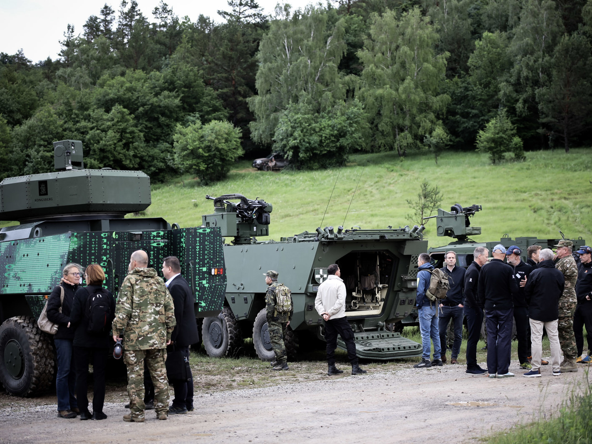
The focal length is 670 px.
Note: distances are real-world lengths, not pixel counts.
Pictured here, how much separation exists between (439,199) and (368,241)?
18.4 metres

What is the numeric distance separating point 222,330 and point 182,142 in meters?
38.3

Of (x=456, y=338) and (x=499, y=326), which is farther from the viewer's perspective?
(x=456, y=338)

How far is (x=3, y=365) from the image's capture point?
913 centimetres

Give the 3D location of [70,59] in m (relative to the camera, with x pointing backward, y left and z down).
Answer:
(-71.70, 23.91, -17.18)

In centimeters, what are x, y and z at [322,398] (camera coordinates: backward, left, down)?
(-813, -32, 213)

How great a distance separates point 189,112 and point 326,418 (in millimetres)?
56891

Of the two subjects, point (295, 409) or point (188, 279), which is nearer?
point (295, 409)

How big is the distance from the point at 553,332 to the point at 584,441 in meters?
4.55

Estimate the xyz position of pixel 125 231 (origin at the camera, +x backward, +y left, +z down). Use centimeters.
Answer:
(-882, 223, 13)

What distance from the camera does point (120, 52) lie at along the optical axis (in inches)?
2883

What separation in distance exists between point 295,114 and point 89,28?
39.3 meters

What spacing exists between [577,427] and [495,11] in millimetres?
64798

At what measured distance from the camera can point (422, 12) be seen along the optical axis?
6850 centimetres

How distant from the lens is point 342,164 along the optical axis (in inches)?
2064

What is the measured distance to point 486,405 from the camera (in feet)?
23.7

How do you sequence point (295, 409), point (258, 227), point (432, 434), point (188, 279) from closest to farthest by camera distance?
point (432, 434) < point (295, 409) < point (188, 279) < point (258, 227)

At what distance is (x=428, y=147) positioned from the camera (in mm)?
55254

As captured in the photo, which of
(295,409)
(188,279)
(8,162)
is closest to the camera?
(295,409)

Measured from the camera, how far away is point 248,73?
67.2 meters

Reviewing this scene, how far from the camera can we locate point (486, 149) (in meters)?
46.2

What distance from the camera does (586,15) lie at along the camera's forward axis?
53062 millimetres
